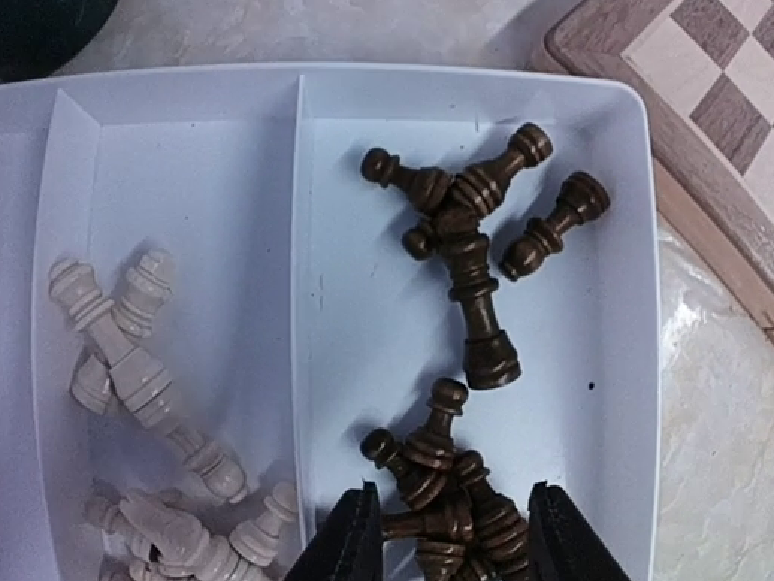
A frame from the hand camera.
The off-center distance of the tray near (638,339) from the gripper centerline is 0.057 m to the right.
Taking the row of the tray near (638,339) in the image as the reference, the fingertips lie below it.
